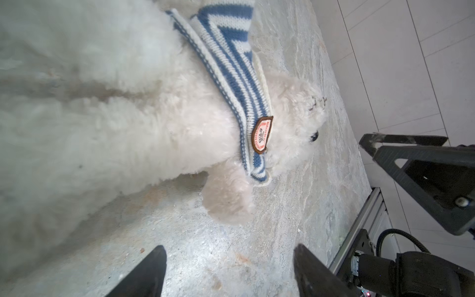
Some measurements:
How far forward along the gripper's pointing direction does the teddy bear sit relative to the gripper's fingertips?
~0.034 m
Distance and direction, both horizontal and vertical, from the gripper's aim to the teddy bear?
left: 0.061 m and up: 0.066 m
